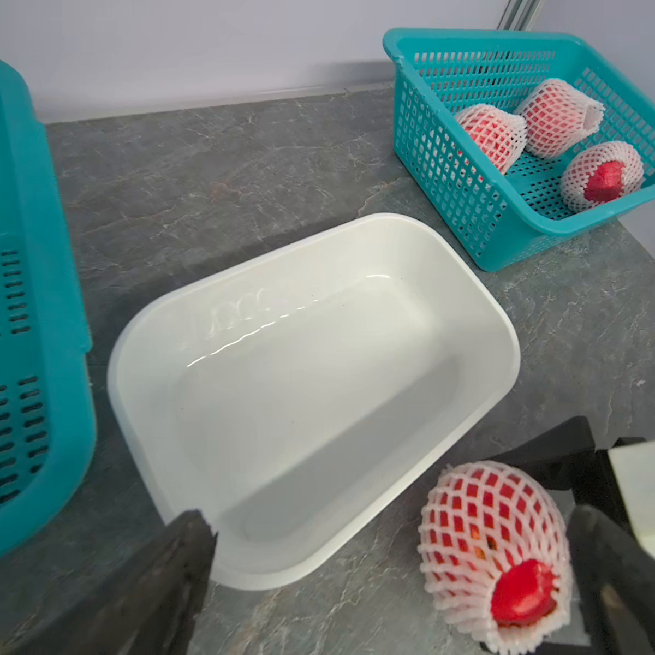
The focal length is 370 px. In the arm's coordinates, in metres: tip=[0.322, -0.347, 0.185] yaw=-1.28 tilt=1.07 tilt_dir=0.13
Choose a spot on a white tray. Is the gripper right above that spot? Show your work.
White tray: at (298, 378)
Where the gripper would land: (320, 555)
Gap right in the picture ~ -0.018 m
Gap up in the picture ~ 0.112 m
Picture right, in the arm's axes = (cos(yaw), sin(yaw)) = (cos(-1.28), sin(-1.28)) = (0.287, -0.958)
Picture up, in the arm's axes = (-sin(yaw), cos(yaw)) = (0.958, 0.287)
Move = gap right * picture right + gap up * picture up = -0.018 * (0.287, -0.958) + 0.112 * (0.958, 0.287) = (0.102, 0.049) m
New position = tip + move = (0.322, -0.347) + (0.102, 0.049) = (0.424, -0.298) m
Distance to move = sqrt(0.102**2 + 0.049**2) = 0.113 m
Lined up (within 0.02 m)? 0.113 >= 0.02, so no
